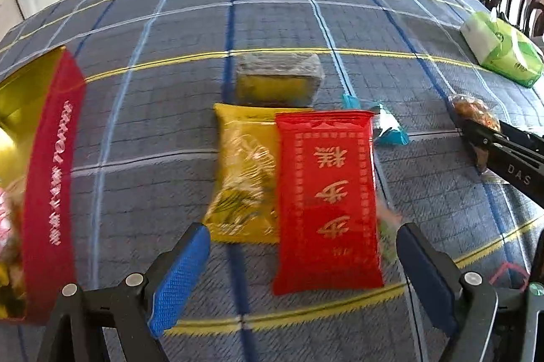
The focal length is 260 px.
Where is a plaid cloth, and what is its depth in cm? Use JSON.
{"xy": [152, 39], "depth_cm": 22.6}
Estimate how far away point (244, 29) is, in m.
0.25
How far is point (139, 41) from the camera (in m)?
0.22
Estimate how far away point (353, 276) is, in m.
0.12
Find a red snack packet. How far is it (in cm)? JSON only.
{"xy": [326, 181], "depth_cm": 13.7}
